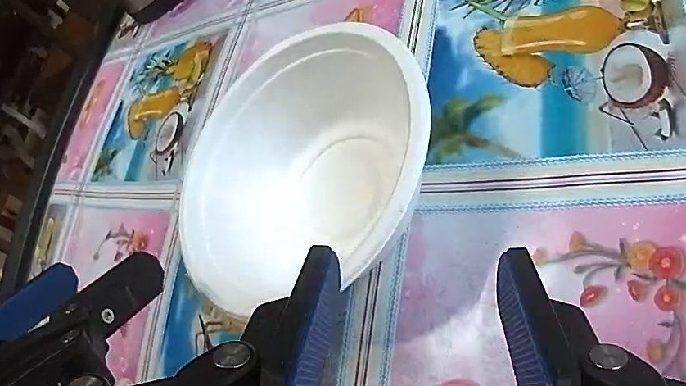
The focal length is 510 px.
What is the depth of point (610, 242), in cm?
17.5
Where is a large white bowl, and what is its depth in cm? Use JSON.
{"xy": [309, 151], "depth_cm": 24.7}
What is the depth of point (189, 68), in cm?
35.5
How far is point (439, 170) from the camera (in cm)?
22.1
